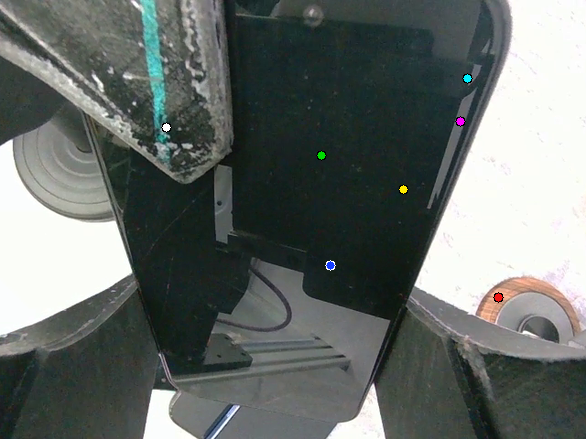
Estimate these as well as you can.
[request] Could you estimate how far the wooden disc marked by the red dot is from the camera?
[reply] approximately 332 mm
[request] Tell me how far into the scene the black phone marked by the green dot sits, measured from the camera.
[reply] approximately 74 mm
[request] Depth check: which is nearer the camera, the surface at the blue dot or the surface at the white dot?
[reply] the surface at the white dot
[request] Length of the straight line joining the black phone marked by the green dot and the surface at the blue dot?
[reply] approximately 26 mm
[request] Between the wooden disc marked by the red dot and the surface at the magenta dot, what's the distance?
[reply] approximately 310 mm
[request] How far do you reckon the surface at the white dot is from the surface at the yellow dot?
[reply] approximately 44 mm
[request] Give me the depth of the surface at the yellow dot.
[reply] approximately 75 mm
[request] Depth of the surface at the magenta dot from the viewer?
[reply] approximately 67 mm
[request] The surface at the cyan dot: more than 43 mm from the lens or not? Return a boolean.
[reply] true
